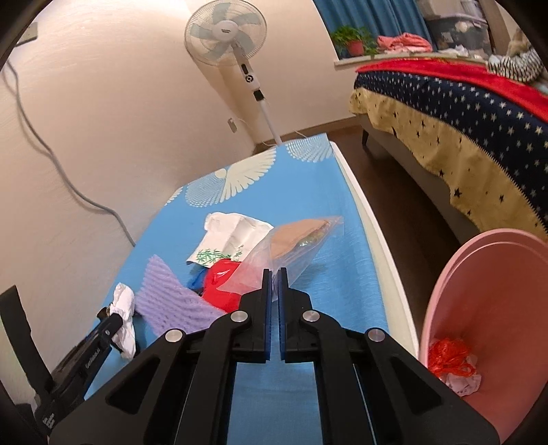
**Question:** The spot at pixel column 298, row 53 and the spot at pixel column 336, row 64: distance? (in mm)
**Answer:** 258 millimeters

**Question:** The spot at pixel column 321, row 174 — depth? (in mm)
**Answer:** 332 millimeters

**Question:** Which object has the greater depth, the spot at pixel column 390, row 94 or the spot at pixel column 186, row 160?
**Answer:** The spot at pixel column 186, row 160

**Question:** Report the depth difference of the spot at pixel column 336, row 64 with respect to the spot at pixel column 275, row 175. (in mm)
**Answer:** 648 millimeters

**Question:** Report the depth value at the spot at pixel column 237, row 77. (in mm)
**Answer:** 1149 millimeters

